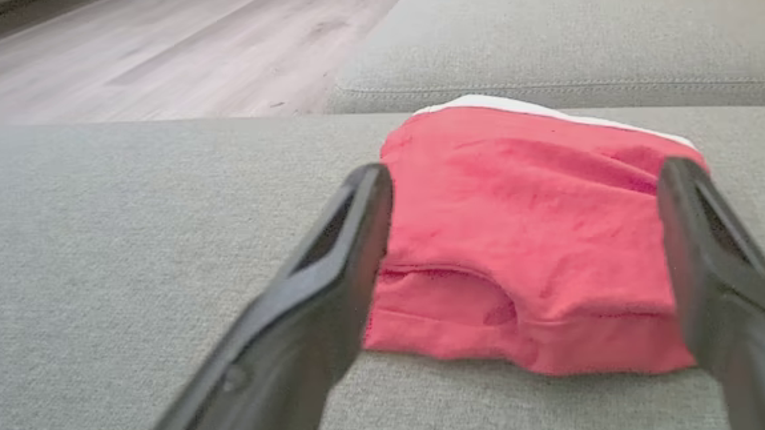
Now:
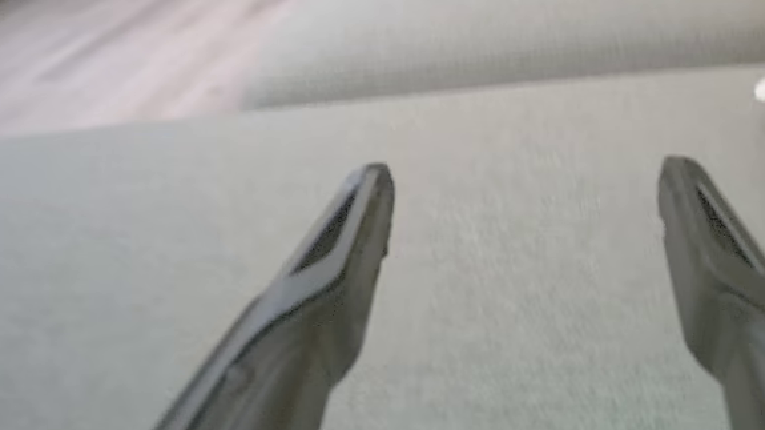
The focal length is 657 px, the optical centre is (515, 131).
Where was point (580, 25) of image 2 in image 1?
[641, 62]
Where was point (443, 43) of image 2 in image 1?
[514, 68]
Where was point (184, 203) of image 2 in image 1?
[302, 180]
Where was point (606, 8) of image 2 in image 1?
[665, 48]
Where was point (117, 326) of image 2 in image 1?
[258, 269]
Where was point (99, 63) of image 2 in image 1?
[169, 71]
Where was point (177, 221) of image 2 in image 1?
[299, 193]
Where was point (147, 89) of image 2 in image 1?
[213, 99]
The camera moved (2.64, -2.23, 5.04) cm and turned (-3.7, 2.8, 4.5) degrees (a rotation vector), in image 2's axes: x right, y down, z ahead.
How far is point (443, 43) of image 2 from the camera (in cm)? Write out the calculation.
Same point in image 1: (514, 68)
Lens distortion: small
Corrected for the turn = (514, 68) rotated by (3.7, -2.8, -4.5) degrees = (475, 26)
Parallax in x = 475 − 443 = 32 px
Pixels from centre = 475 − 515 = -40 px
Depth = (focal length × move right − pixels from centre × move ahead) ÷ parallax = (657 × 2.64 − (-40) × 5.04) ÷ 32 = (1734.48 − (-201.6)) ÷ 32 = 1936.08 ÷ 32 = 60.5 cm
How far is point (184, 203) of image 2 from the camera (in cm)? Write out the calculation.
Same point in image 1: (302, 180)
Lens distortion: small
Corrected for the turn = (302, 180) rotated by (3.7, -2.8, -4.5) degrees = (270, 156)
Parallax in x = 270 − 184 = 86 px
Pixels from centre = 270 − 515 = -245 px
Depth = (focal length × move right − pixels from centre × move ahead) ÷ parallax = (657 × 2.64 − (-245) × 5.04) ÷ 86 = (1734.48 − (-1234.8)) ÷ 86 = 2969.28 ÷ 86 = 34.5 cm
